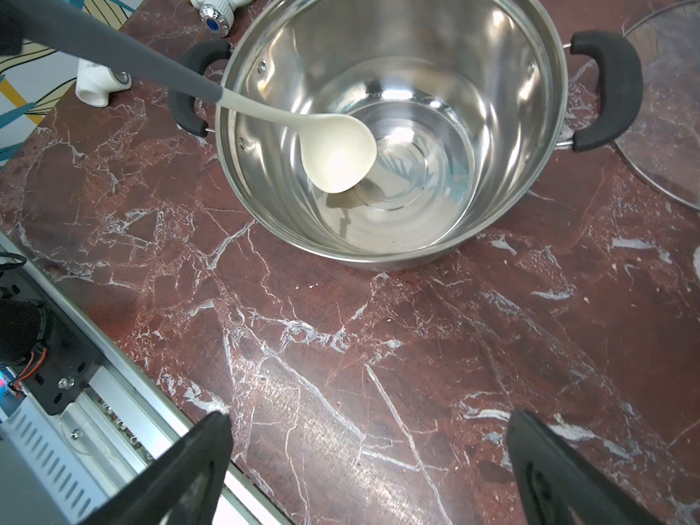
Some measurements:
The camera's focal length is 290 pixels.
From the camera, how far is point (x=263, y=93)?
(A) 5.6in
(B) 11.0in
(B)
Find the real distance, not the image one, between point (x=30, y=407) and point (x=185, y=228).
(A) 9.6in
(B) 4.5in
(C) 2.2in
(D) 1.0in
(A)
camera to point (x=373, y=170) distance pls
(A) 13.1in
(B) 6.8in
(A)
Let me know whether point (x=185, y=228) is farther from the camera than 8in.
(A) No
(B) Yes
(B)
